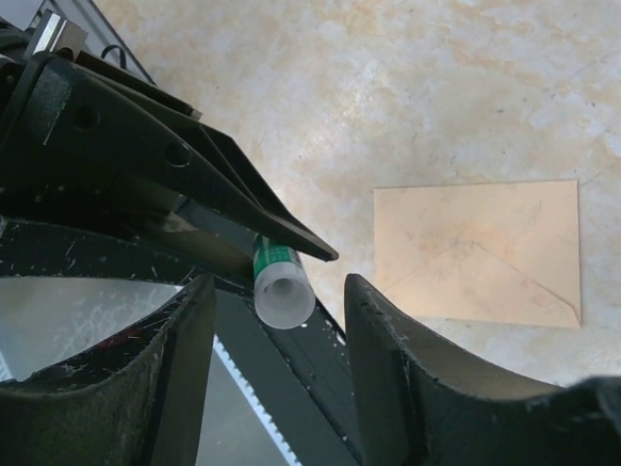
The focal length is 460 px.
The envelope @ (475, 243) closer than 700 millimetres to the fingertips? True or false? True.
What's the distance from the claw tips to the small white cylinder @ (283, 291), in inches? ~0.2 inches.
